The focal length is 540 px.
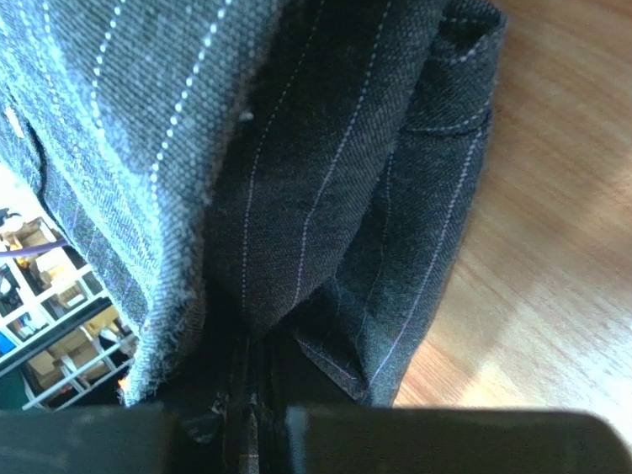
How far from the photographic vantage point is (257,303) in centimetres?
10.8

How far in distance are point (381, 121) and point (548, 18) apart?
25 mm

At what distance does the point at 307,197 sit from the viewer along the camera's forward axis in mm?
94

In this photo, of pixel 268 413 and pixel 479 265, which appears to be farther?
pixel 479 265

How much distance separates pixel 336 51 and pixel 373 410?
58 mm

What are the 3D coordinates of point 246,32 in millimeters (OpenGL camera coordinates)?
(-9, 25, -68)

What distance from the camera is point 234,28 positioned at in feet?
0.22

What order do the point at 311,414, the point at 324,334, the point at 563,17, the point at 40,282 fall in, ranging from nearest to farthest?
the point at 311,414, the point at 563,17, the point at 324,334, the point at 40,282

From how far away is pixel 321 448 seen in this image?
0.03 m

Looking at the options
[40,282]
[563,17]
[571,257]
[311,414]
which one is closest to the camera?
[311,414]

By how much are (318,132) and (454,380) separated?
89mm

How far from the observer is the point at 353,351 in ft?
0.43

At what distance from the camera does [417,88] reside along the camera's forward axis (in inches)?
3.31

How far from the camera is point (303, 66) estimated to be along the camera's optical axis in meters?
0.08

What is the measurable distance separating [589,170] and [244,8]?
0.05 meters

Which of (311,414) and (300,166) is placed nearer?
(311,414)

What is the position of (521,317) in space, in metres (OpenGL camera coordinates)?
(0.039, -0.016, -0.109)

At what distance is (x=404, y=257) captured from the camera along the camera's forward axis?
108mm

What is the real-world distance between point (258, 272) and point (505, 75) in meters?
0.05

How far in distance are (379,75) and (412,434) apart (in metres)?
0.06

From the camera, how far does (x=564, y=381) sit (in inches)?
4.33

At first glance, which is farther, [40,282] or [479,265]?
[40,282]

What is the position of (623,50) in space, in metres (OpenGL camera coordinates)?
(0.035, 0.021, -0.067)
